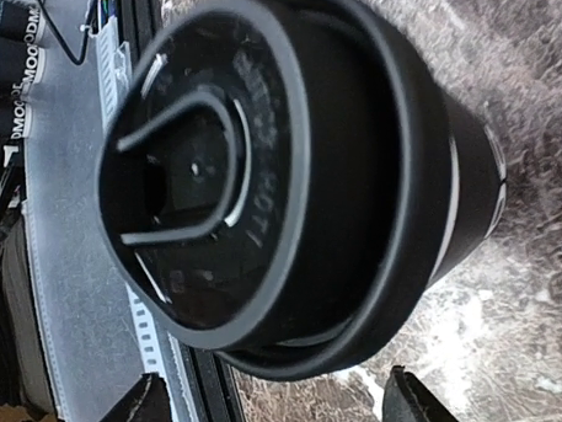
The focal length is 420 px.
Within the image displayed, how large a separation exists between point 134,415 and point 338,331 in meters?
0.044

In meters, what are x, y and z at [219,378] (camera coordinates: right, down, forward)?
(-0.043, 0.118, 0.280)

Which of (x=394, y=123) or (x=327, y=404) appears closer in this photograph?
(x=394, y=123)

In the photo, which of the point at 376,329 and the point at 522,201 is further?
the point at 522,201

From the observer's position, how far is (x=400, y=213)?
5.7 centimetres

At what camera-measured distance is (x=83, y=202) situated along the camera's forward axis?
0.438m

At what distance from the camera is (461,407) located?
16.2 cm

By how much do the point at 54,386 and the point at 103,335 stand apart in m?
0.302

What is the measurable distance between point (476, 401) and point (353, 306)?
13.4 centimetres

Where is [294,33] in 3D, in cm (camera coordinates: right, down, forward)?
(0.2, -2.7, 6.0)

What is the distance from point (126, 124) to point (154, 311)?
44 millimetres

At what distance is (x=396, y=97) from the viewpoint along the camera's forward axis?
0.058 meters

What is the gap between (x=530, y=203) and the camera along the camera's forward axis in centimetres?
14.2

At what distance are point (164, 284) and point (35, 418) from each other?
1061mm

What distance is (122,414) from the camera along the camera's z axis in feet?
0.246

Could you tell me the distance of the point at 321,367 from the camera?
2.69 inches

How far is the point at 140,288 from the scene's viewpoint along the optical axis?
0.292 feet

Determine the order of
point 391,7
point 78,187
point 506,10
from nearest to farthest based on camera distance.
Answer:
1. point 506,10
2. point 391,7
3. point 78,187

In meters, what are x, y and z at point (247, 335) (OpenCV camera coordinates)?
(-0.005, 0.020, 0.065)

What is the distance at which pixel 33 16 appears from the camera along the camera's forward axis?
23.14 inches

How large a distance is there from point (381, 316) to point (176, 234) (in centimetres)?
4.3

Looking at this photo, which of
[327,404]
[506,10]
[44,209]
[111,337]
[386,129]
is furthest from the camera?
[44,209]
